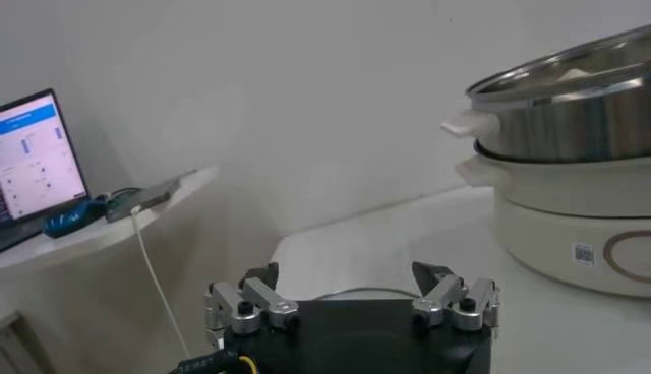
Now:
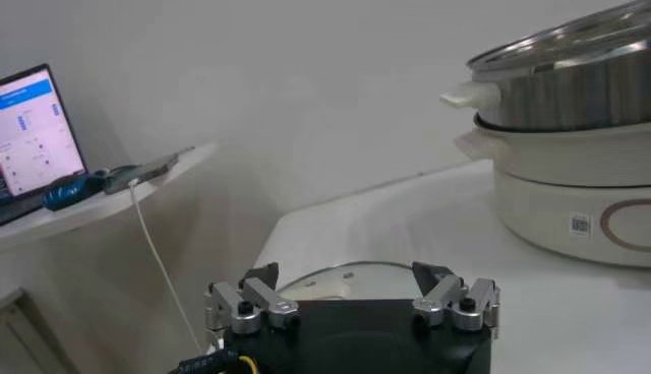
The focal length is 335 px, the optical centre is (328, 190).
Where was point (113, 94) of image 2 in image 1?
[116, 117]
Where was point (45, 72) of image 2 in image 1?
[49, 97]
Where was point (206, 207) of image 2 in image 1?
[207, 229]
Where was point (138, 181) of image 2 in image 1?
[140, 209]
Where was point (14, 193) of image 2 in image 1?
[14, 216]
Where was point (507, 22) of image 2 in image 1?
[503, 48]
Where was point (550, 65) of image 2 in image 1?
[549, 99]
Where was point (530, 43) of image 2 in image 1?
[526, 70]
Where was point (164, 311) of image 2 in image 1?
[162, 334]
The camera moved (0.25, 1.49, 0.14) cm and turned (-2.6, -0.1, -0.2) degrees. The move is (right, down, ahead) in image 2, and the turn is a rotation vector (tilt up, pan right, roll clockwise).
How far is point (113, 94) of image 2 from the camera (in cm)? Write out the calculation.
Match in image 1: (116, 117)
Lens distortion: small
Corrected for the turn = (116, 117) rotated by (2.6, 0.1, 0.2) degrees = (115, 100)
Parallax in y = 100 - 94 = 6 px, too small to triangulate
Depth by eye ~ 74.3 cm
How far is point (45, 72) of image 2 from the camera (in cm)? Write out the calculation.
Match in image 1: (49, 97)
Lens distortion: small
Corrected for the turn = (49, 97) rotated by (2.6, 0.1, 0.2) degrees = (46, 80)
Parallax in y = 80 - 72 = 8 px, too small to triangulate
Depth by eye ~ 67.2 cm
